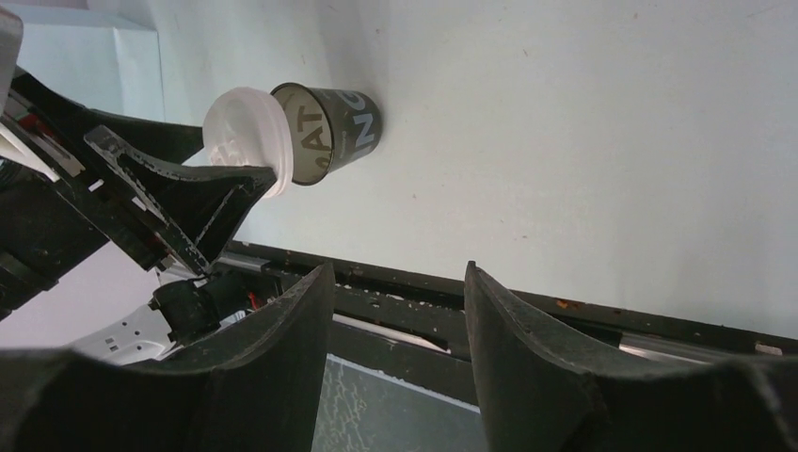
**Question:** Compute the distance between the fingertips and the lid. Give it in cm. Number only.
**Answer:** 20.0

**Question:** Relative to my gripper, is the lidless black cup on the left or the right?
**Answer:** left

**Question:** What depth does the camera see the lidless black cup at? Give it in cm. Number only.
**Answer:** 33.8

